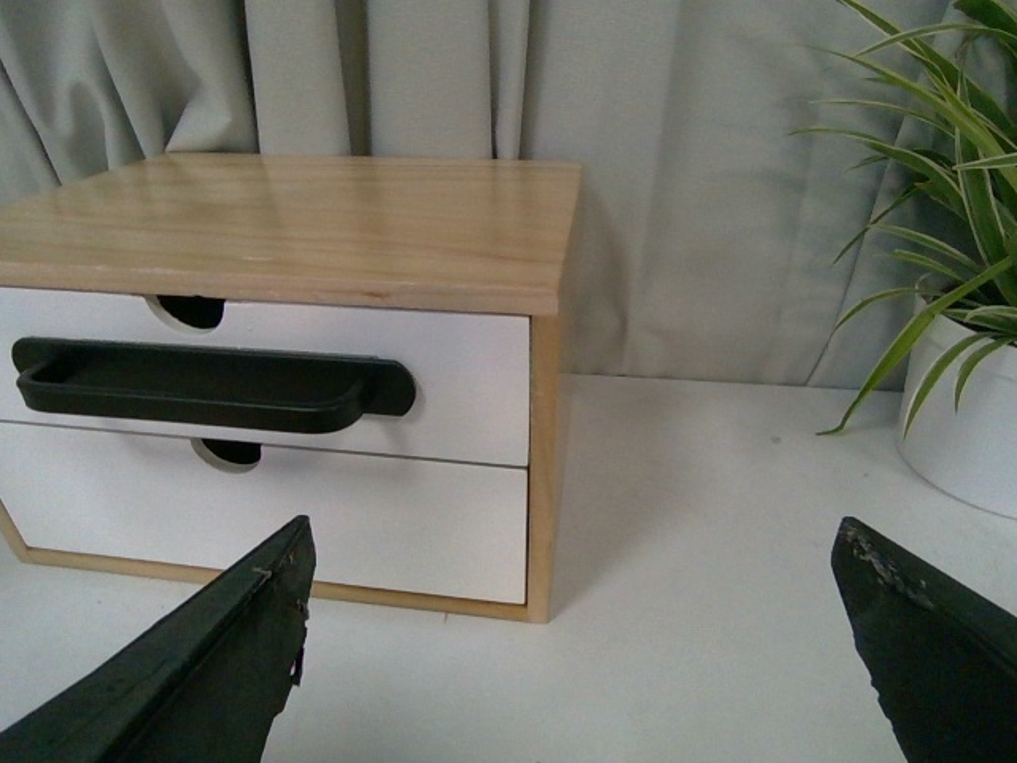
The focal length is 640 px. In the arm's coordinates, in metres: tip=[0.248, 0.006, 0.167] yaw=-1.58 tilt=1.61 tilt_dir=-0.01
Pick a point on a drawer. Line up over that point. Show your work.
Drawer: pixel (467, 361)
Going straight down, the gripper lands: below the picture
Gap right in the picture ≈ -0.028 m
Gap up in the picture ≈ 0.172 m
Picture right, in the arm's axes = (cos(yaw), sin(yaw)) = (cos(-1.58), sin(-1.58)) = (-0.009, -1.000)
Picture up, in the arm's axes = (-sin(yaw), cos(yaw)) = (1.000, -0.009)
Move = gap right · picture right + gap up · picture up = -0.028 · (-0.009, -1.000) + 0.172 · (1.000, -0.009) = (0.172, 0.026) m
New position = tip + move = (0.248, 0.006) + (0.172, 0.026) = (0.420, 0.032) m
Length of the move = √(0.172² + 0.026²) = 0.174 m
Lined up already (within 0.02 m)? 0.174 ≥ 0.02, so no
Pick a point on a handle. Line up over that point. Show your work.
Handle: pixel (309, 393)
Going straight down, the gripper lands: below the picture
Gap right in the picture ≈ -0.098 m
Gap up in the picture ≈ 0.163 m
Picture right, in the arm's axes = (cos(yaw), sin(yaw)) = (cos(-1.58), sin(-1.58)) = (-0.009, -1.000)
Picture up, in the arm's axes = (-sin(yaw), cos(yaw)) = (1.000, -0.009)
Move = gap right · picture right + gap up · picture up = -0.098 · (-0.009, -1.000) + 0.163 · (1.000, -0.009) = (0.164, 0.097) m
New position = tip + move = (0.248, 0.006) + (0.164, 0.097) = (0.412, 0.103) m
Length of the move = √(0.164² + 0.097²) = 0.191 m
Lined up already (within 0.02 m)? 0.191 ≥ 0.02, so no
